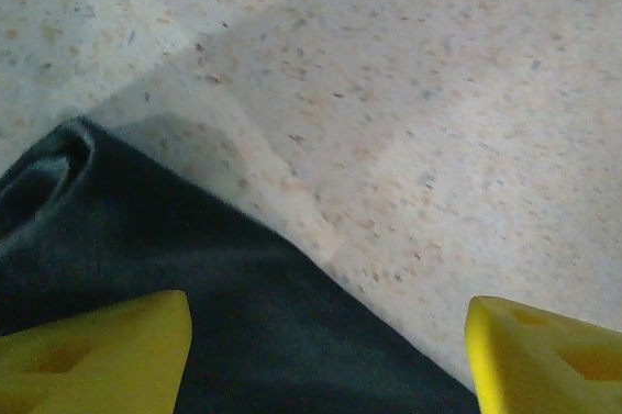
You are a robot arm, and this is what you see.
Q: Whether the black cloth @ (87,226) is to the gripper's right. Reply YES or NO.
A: NO.
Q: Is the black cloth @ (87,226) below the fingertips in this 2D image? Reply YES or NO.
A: NO.
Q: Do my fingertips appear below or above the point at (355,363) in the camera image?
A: Above.
